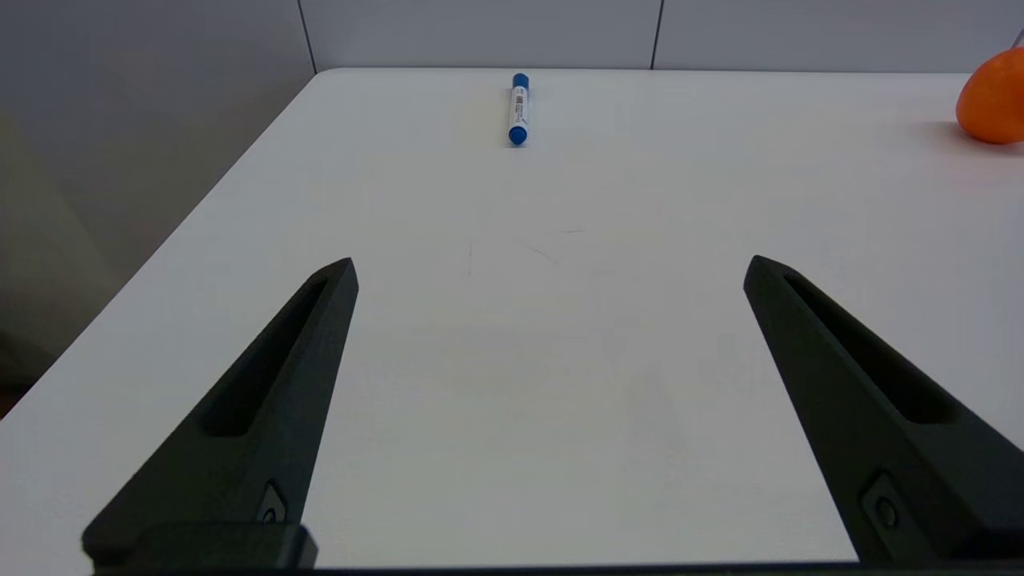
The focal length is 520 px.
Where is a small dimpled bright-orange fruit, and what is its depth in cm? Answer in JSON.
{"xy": [990, 106], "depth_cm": 43.4}
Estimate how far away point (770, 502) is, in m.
0.206
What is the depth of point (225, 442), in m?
0.071
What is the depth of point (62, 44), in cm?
59.5
